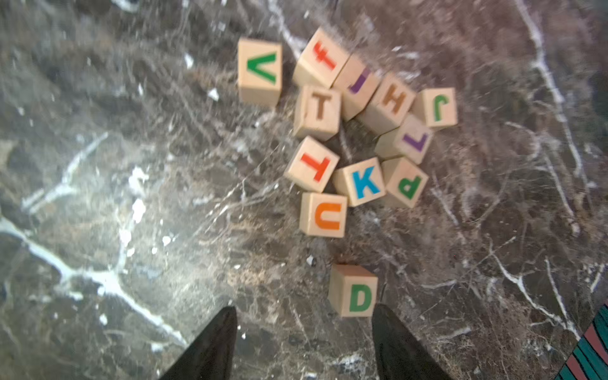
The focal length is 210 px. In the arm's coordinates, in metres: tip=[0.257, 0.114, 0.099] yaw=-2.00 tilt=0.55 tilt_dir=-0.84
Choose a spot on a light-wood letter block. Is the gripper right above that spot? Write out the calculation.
Light-wood letter block: at (353, 282)
Spot straight below the gripper: (277, 262)
Offset right in the image ≈ 0.055 m
Offset up in the image ≈ -0.010 m
Image right, in the arm's axes = (cos(yaw), sin(yaw)) = (cos(-2.00), sin(-2.00)) = (-0.416, -0.909)
Image up, in the arm's axes = (-sin(yaw), cos(yaw)) = (0.909, -0.416)
Move = offset right · image right + offset up · image up = 0.055 · (-0.416, -0.909) + (-0.010) · (0.909, -0.416) = (-0.032, -0.046) m
New position = tip + move = (0.257, 0.114) + (-0.032, -0.046) = (0.225, 0.068) m
Distance to move = √((-0.032)² + (-0.046)²) = 0.056 m
Lined up (within 0.02 m)? 0.056 ≥ 0.02, so no
